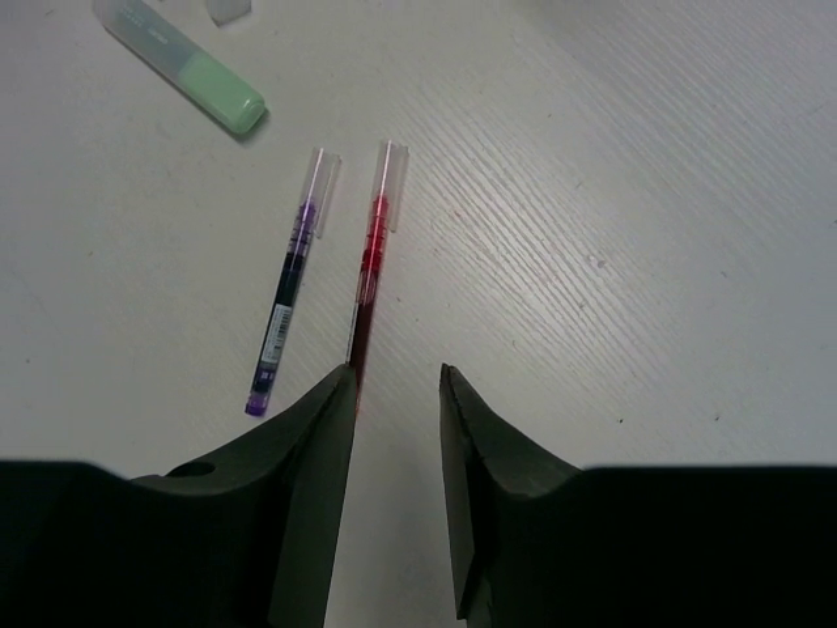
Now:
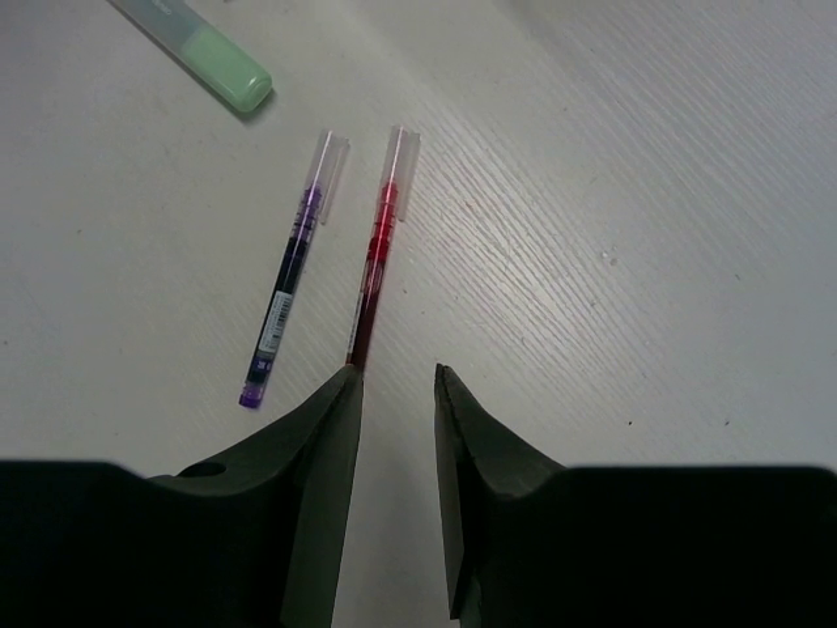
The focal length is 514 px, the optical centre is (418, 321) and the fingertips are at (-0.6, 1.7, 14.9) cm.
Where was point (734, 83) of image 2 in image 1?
[716, 82]
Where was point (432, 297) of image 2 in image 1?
[425, 304]
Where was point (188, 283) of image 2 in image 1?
[193, 299]
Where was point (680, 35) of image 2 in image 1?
[661, 38]
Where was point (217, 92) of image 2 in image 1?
[214, 116]
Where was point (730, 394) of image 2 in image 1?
[719, 390]
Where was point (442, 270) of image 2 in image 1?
[434, 278]
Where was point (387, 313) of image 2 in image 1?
[382, 321]
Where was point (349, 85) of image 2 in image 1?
[339, 102]
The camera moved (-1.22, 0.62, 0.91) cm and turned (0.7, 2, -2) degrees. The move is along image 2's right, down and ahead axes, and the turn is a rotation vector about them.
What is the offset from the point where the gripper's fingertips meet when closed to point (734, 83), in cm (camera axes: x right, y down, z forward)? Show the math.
Match in image 1: (716, 82)
Lens distortion: small
Corrected for the turn = (716, 82) rotated by (-0.7, -2, 2) degrees = (699, 104)
Shift in x = 699 - 734 = -35 px
Pixels from centre = 699 - 418 = 281 px
Depth = (focal length × move right - pixels from centre × move ahead) / shift = (514 × (-1.22) - 281 × 0.91) / (-35) = (-627.08 - 255.71) / (-35) = -882.79 / (-35) = 25.2 cm
Right of the camera ≈ 15.7 cm
Down from the camera ≈ -11.9 cm
Offset = (right, down, depth) - fingertips = (15.7, -11.9, 25.2) - (-0.6, 1.7, 14.9) = (16.3, -13.6, 10.3) cm
Would closing now pinch that exact spot? no
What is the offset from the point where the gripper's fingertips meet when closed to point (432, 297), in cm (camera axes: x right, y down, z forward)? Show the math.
Match in image 1: (425, 304)
Lens distortion: small
Corrected for the turn = (425, 304) rotated by (-0.7, -2, 2) degrees = (408, 310)
Shift in x = 408 - 432 = -24 px
Pixels from centre = 408 - 418 = -10 px
Depth = (focal length × move right - pixels from centre × move ahead) / shift = (514 × (-1.22) - (-10) × 0.91) / (-24) = (-627.08 - (-9.1)) / (-24) = -617.98 / (-24) = 25.7 cm
Right of the camera = (x - centre x) × depth / focal length = (432 - 418) × 25.7 / 514 = 0.7 cm
Down from the camera = (y - centre y) × depth / focal length = (297 - 321) × 25.7 / 514 = -1.2 cm
Offset = (right, down, depth) - fingertips = (0.7, -1.2, 25.7) - (-0.6, 1.7, 14.9) = (1.3, -2.9, 10.8) cm
Would closing now pinch that exact spot? no
